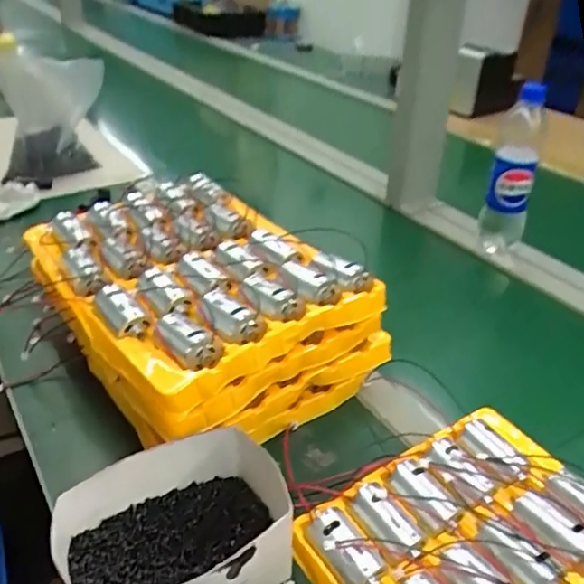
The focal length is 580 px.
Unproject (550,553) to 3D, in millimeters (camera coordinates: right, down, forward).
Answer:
(186, 189, 422)

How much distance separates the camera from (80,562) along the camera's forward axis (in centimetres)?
40.1

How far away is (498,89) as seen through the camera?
4.705ft

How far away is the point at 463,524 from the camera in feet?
1.50

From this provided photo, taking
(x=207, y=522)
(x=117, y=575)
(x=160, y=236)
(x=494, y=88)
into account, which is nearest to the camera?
(x=117, y=575)

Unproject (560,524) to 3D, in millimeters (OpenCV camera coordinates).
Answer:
(204, 176, 442)

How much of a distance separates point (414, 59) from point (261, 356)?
624mm

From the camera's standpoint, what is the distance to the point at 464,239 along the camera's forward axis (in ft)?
2.97

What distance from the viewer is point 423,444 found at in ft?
1.70

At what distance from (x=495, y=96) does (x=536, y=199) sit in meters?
0.56

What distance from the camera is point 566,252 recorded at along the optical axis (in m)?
1.06

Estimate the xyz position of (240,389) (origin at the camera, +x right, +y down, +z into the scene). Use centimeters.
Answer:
(-4.2, 7.9, 47.4)

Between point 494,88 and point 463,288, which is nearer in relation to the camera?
point 463,288

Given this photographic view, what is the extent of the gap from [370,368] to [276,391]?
11.9 cm

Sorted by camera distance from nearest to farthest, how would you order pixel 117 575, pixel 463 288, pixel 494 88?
pixel 117 575 < pixel 463 288 < pixel 494 88

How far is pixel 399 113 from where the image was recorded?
0.94m

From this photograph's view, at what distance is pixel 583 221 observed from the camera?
40.39 inches

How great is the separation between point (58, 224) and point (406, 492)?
0.44 metres

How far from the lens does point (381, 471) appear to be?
498 millimetres

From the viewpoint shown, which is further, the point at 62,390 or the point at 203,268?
the point at 62,390

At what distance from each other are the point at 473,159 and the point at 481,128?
0.08 metres

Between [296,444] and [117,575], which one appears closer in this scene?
[117,575]

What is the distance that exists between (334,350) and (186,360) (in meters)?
0.15
